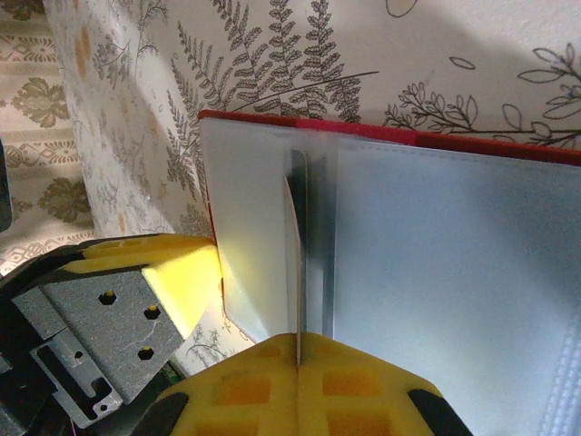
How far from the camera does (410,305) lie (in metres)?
0.090

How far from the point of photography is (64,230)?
53.7 centimetres

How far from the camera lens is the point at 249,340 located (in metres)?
0.180

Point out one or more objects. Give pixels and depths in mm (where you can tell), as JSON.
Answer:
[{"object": "open holder", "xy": [436, 272], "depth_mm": 82}, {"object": "card", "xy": [297, 263]}]

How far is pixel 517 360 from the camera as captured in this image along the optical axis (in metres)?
0.073

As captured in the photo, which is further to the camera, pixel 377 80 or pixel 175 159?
pixel 175 159

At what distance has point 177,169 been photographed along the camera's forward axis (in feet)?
0.670

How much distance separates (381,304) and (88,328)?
0.110 meters

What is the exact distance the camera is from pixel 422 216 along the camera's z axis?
0.081m

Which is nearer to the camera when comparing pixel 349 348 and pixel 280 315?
pixel 349 348

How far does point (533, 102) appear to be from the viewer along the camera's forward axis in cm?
6.3

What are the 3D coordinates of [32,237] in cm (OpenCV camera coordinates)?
(-38.2, 2.9, 51.3)

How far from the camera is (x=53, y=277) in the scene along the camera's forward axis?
13.3 cm

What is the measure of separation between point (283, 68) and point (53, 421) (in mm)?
159

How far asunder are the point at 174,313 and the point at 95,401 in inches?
2.00

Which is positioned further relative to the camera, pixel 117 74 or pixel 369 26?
pixel 117 74

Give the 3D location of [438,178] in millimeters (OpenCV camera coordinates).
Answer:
(31, -8, 76)

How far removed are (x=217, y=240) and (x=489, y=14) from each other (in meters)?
0.133
